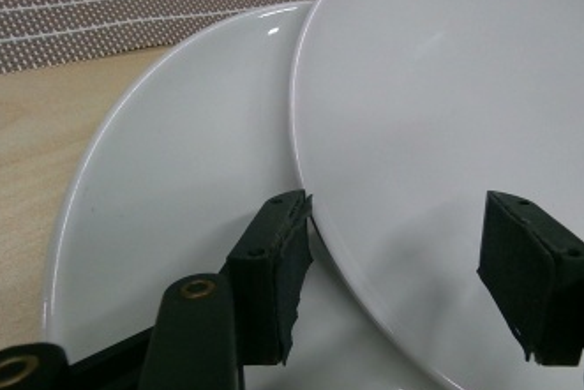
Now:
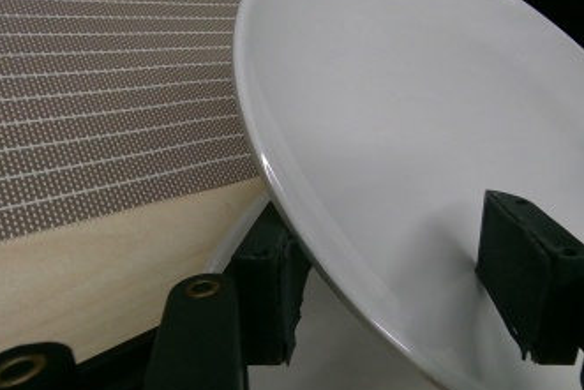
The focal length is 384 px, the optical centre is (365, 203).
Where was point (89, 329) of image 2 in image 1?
out of view
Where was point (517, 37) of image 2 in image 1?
out of view
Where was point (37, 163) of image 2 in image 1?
out of view
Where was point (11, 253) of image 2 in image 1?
out of view
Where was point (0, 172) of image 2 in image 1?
out of view
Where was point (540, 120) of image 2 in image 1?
out of view
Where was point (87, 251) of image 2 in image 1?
out of view
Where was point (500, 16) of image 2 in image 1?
out of view
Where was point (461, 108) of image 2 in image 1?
out of view
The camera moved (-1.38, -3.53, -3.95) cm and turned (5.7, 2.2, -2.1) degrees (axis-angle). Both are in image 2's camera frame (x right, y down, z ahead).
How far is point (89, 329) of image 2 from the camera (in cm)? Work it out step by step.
In image 1: out of view, so can't triangulate
Depth by eye ≈ 13.1 cm
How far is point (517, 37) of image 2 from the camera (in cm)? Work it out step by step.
In image 1: out of view, so can't triangulate
Depth by eye ≈ 18.7 cm
